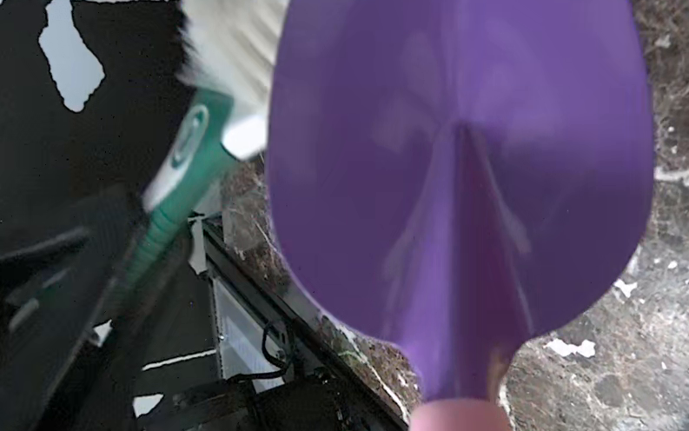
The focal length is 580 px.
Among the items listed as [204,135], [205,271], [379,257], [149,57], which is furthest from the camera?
[205,271]

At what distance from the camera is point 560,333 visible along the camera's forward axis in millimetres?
285

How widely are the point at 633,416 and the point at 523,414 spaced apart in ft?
0.25

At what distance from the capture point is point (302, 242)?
0.11m

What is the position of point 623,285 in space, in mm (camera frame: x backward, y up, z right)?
(-249, -29, 128)

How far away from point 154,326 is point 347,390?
32.3 cm

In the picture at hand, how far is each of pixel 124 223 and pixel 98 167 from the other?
53.1 cm

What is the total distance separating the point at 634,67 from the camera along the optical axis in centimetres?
10.0

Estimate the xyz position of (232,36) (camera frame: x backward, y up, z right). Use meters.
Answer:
(-0.147, 0.035, -0.023)

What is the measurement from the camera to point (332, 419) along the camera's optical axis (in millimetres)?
492

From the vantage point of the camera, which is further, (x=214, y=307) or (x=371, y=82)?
(x=214, y=307)

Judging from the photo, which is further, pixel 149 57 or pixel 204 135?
pixel 149 57

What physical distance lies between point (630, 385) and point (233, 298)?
52.6 cm

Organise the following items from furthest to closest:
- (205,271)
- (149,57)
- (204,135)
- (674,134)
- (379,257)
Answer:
(205,271)
(149,57)
(674,134)
(204,135)
(379,257)

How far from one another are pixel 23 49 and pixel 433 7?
1.942 ft

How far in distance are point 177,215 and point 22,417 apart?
0.07 meters

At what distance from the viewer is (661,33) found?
0.737 feet

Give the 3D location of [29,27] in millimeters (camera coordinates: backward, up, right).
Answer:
(-615, 143, -266)

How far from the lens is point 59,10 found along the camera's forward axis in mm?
621

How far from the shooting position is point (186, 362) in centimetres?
79.3

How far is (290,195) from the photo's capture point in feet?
0.37

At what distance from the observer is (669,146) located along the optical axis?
0.736 feet

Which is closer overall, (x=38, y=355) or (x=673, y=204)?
(x=38, y=355)
